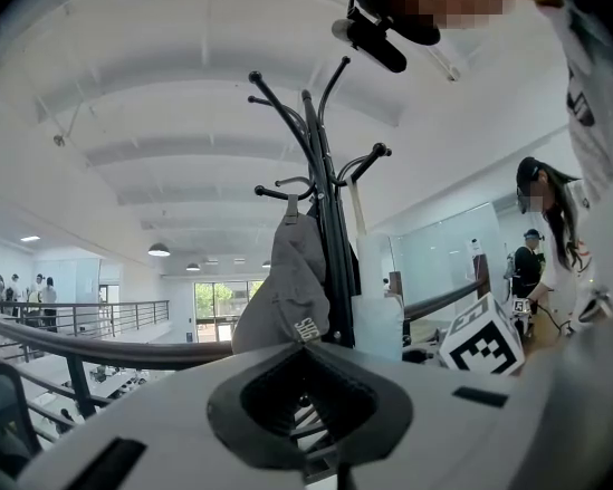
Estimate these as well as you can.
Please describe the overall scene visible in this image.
The image shows a bright indoor space with white walls and a curved white ceiling, seen through a wide-angle camera. A black rack with several branching arms stands near the centre with a grey fabric item hanging from it, and a dark gripper is visible in the foreground. Several people can be seen in the background on both sides, along with railings and a window showing greenery.
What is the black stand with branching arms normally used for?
Hanging coats, hats and similar items.
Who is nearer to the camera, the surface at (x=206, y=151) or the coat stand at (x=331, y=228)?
The coat stand at (x=331, y=228).
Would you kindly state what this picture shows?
The picture shows a wide-angle view from a gripper-mounted camera facing a black rack with a grey fabric item hanging on it, inside a bright white building with people in the background.
